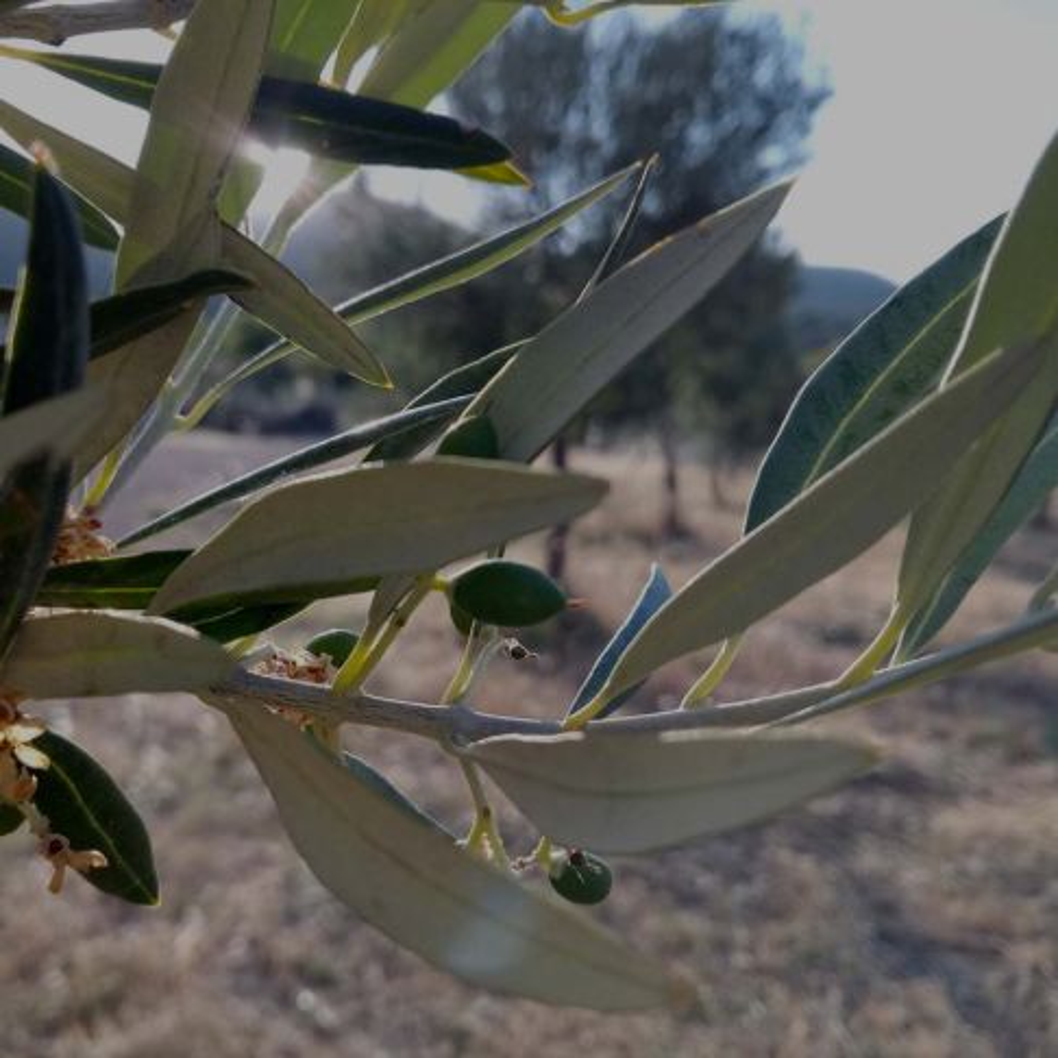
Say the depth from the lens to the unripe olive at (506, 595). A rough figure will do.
22 cm
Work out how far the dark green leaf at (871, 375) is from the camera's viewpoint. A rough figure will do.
26 cm
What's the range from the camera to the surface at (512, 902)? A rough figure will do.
19 cm
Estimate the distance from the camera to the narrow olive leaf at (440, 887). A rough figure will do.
20 cm
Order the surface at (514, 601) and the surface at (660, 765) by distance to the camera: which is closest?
The surface at (660, 765)
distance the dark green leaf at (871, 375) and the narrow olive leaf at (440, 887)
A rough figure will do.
10 cm
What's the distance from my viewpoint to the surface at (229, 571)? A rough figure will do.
21 cm
